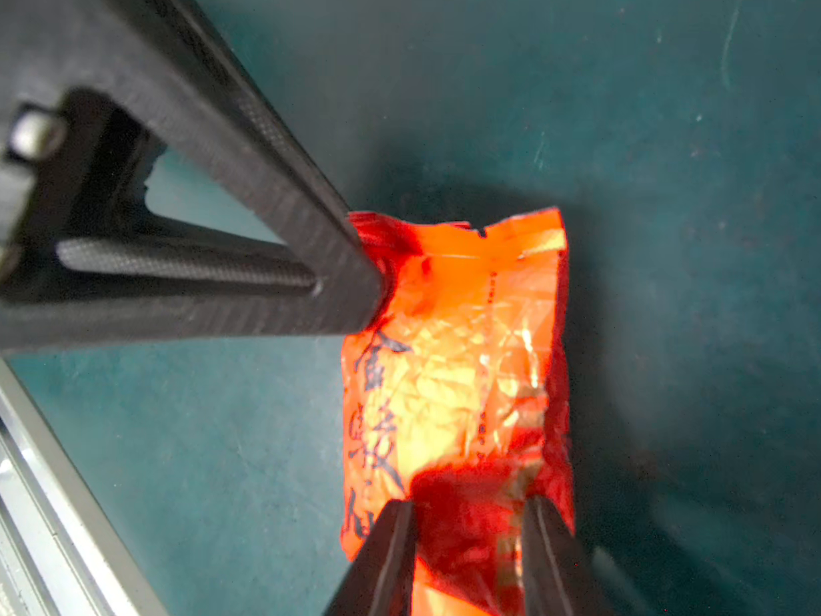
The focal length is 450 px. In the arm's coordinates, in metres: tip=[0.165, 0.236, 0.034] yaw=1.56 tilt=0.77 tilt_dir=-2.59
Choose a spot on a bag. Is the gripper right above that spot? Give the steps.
Bag: at (454, 372)
Going straight down, the gripper lands at: (454, 532)
Error right in the image ~ 0.002 m
Error up in the image ~ 0.032 m
Image right, in the arm's axes = (cos(yaw), sin(yaw)) = (cos(1.56), sin(1.56)) = (0.011, 1.000)
Image up, in the arm's axes = (-sin(yaw), cos(yaw)) = (-1.000, 0.011)
Move = error right * image right + error up * image up = 0.002 * (0.011, 1.000) + 0.032 * (-1.000, 0.011) = (-0.032, 0.002) m
Target = tip + move = (0.165, 0.236) + (-0.032, 0.002) = (0.133, 0.238) m
Distance to move = sqrt((-0.032)**2 + 0.002**2) = 0.032 m
Lined up (within 0.02 m)? 0.032 >= 0.02, so no
